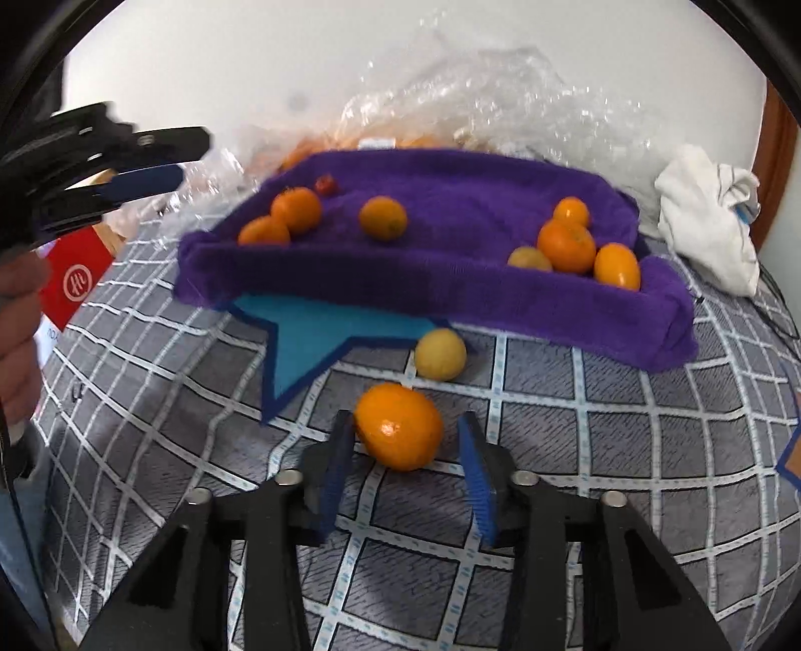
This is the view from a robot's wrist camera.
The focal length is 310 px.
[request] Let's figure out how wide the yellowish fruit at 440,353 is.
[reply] around 0.9 inches
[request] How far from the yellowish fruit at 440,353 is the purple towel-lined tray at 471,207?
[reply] around 6.9 inches
